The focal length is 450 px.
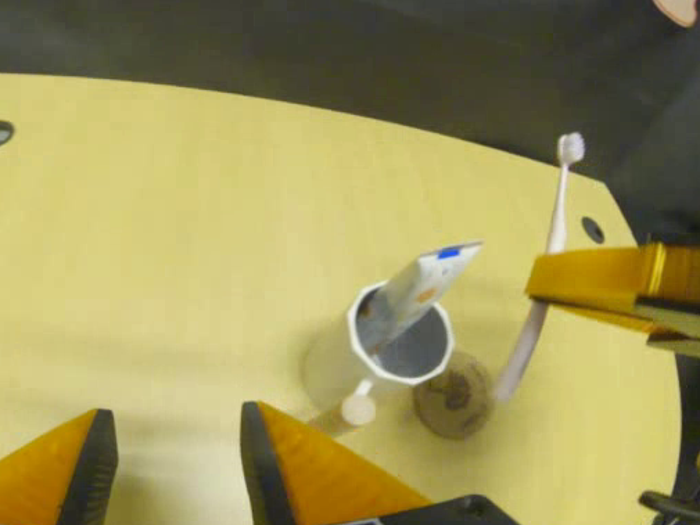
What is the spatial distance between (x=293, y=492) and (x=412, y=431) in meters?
0.276

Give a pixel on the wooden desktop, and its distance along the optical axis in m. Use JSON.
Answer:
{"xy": [65, 277], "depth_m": 0.302}

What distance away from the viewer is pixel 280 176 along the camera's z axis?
45.7 centimetres

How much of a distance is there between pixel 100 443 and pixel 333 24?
573 millimetres

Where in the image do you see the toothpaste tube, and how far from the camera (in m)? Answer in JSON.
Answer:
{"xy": [423, 281], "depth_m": 0.243}

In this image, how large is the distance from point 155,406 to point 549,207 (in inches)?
23.31

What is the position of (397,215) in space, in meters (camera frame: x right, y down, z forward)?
(0.053, -0.056, 0.485)

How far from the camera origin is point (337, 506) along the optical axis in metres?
0.097

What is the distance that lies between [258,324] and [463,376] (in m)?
0.201

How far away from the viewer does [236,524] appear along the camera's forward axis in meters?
0.252

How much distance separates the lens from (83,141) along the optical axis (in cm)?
39.0

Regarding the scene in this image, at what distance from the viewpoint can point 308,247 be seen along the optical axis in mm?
413

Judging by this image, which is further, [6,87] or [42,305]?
[6,87]

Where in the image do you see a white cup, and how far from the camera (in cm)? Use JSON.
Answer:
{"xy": [356, 328], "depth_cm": 29.4}

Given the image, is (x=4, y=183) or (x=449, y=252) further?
(x=4, y=183)

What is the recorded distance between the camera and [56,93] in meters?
0.420

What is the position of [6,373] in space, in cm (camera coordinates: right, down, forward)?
(-23.5, 10.0, 23.8)

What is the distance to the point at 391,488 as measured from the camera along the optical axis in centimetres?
10.7

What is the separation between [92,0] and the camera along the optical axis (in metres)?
0.407

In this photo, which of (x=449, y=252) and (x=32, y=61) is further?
(x=32, y=61)

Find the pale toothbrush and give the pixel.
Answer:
[557,237]

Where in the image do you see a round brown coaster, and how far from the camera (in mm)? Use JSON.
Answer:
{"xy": [453, 398], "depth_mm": 382}
